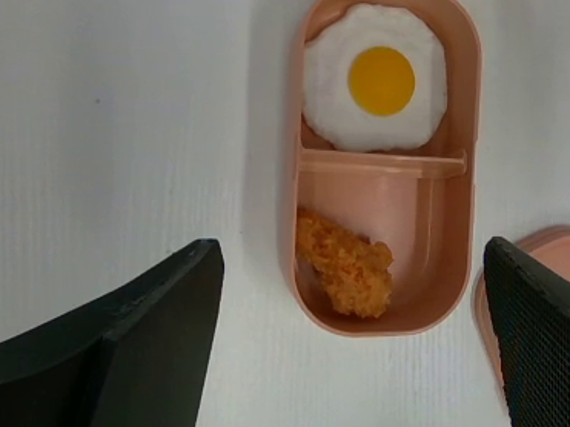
1. Need depth of the surface at (x=346, y=417) from the camera. Answer in centimeters.
36.8 cm.
2. does the camera sit more than 25 cm from the surface at (x=404, y=117)
Yes or no?
Yes.
3. Give the depth of the surface at (x=329, y=352) relative to the camera. Answer in centimeters.
36.2 cm.
4. Find the distance between the surface at (x=180, y=225) and the camera. Answer in centimeters.
34.0 cm.
5. Compute the depth of the surface at (x=524, y=246) in camera coordinates. Answer in centimeters.
37.3 cm.
